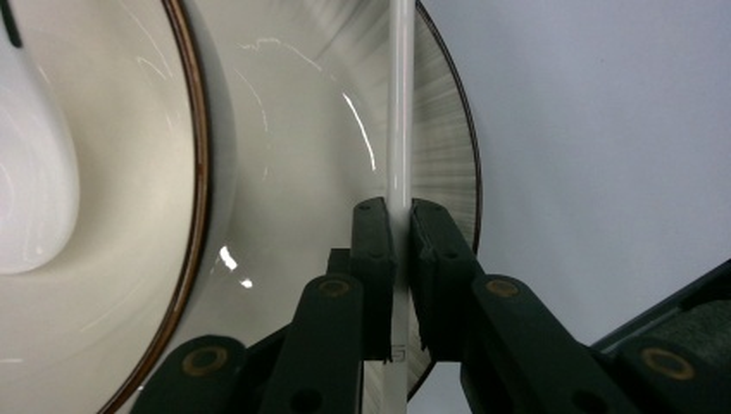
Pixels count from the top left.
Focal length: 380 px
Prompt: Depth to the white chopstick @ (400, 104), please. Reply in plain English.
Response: I'd say 8.4 cm.

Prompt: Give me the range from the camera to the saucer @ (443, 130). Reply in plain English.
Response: I'd estimate 8.9 cm.

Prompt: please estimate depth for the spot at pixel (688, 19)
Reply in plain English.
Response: Roughly 13.8 cm from the viewpoint.

